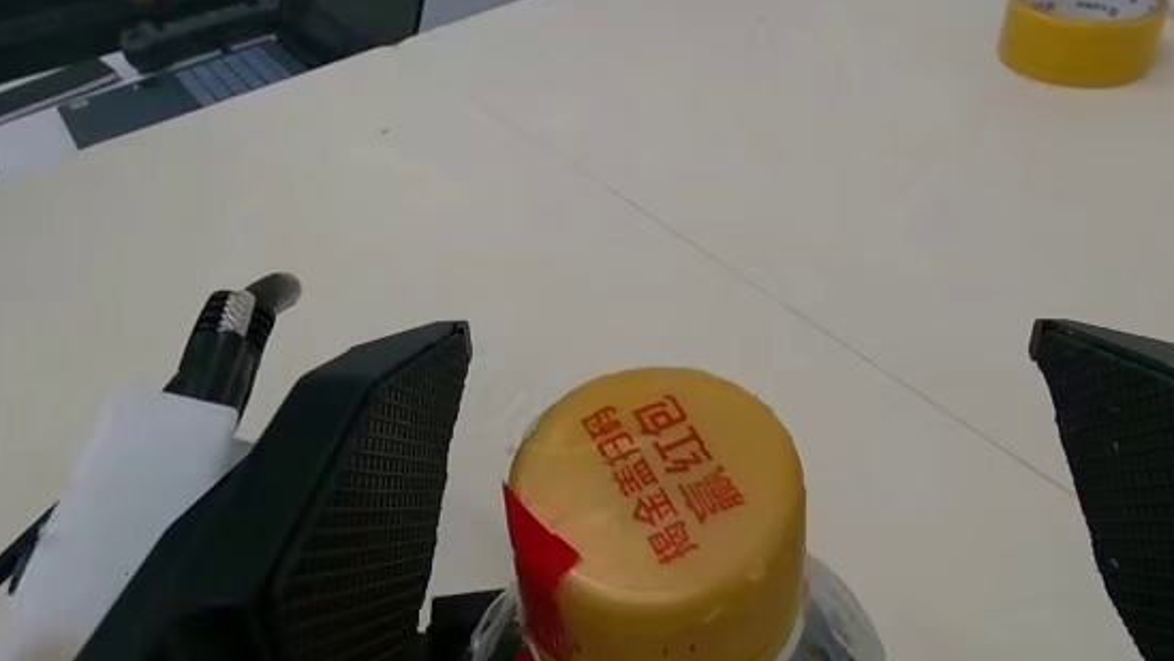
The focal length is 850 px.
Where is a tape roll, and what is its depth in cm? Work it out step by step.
Pixel: (1083, 31)
Endpoints: (1007, 14), (1158, 44)
Apparent size = sqrt((1158 - 1007)**2 + (44 - 14)**2) = 154 px
Actual size ~ 9.0 cm
Distance = focal length * actual size / apparent size = 850 * 9.0 / 154 = 49.7 cm
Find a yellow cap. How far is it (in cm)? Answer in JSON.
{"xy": [663, 471], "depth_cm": 8.6}
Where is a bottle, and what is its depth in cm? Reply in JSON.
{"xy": [668, 640], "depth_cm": 7.7}
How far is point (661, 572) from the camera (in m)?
0.08
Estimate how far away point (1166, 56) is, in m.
0.54
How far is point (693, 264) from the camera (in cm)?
40.3
